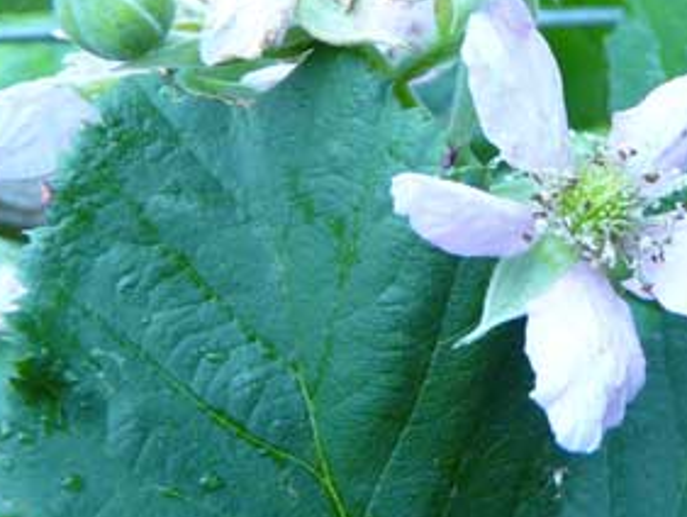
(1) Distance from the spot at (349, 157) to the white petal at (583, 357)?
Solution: It's about 2.9 centimetres.
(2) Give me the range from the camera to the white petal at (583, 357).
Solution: 23.8 centimetres.
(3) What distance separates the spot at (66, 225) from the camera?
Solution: Approximately 24.5 centimetres.
